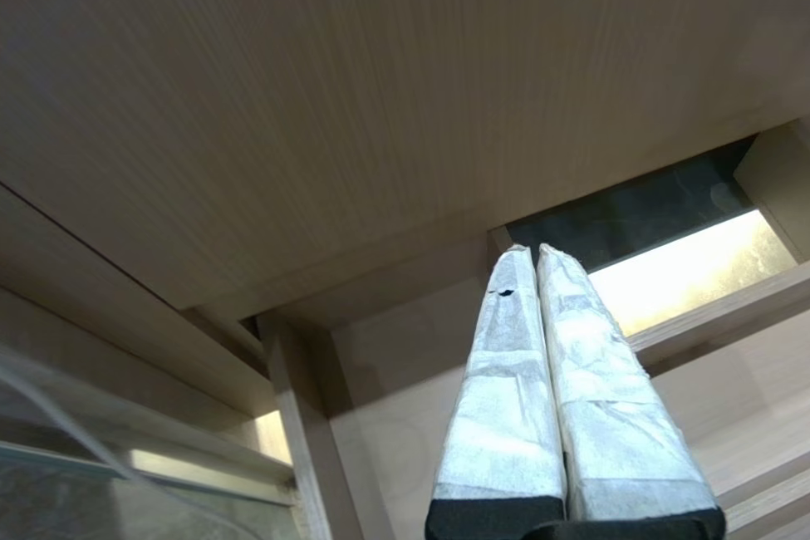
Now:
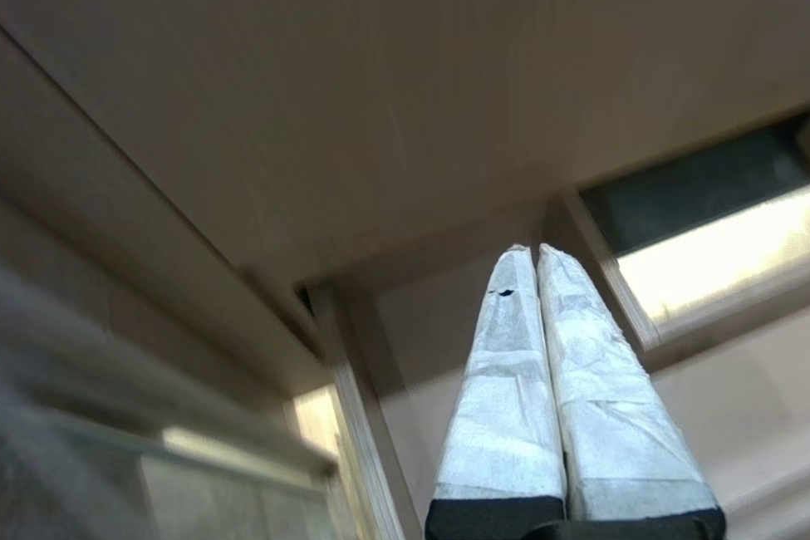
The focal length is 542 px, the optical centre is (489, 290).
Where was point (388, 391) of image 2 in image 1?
[338, 412]
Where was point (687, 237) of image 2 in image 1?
[628, 264]
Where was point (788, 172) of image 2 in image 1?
[724, 201]
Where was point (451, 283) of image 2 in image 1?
[401, 311]
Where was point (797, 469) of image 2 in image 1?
[715, 485]
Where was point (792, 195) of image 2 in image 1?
[728, 223]
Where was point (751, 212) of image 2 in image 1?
[689, 240]
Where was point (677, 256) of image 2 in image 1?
[617, 282]
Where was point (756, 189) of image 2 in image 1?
[695, 217]
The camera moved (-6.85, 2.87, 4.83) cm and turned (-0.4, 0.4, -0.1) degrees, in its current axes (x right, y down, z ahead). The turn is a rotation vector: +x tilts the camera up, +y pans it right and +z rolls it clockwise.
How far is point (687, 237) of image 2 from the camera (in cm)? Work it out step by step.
In image 1: (628, 264)
Lens distortion: small
Corrected for the turn = (628, 264) rotated by (0.4, -0.4, 0.1) degrees = (624, 260)
Disparity in x = 624 - 687 = -63 px
Pixels from centre = 624 - 489 = 135 px
Depth = (focal length · move right - pixels from centre · move ahead) / disparity = (542 · (-6.85) - 135 · 4.83) / (-63) = (-3712.7 - 652.05) / (-63) = -4364.75 / (-63) = 69.3 cm
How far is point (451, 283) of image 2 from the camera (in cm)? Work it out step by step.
In image 1: (401, 311)
Lens distortion: small
Corrected for the turn = (401, 311) rotated by (0.4, -0.4, 0.1) degrees = (397, 307)
Disparity in x = 397 - 451 = -54 px
Pixels from centre = 397 - 489 = -92 px
Depth = (focal length · move right - pixels from centre · move ahead) / disparity = (542 · (-6.85) - (-92) · 4.83) / (-54) = (-3712.7 - (-444.36)) / (-54) = -3268.34 / (-54) = 60.5 cm
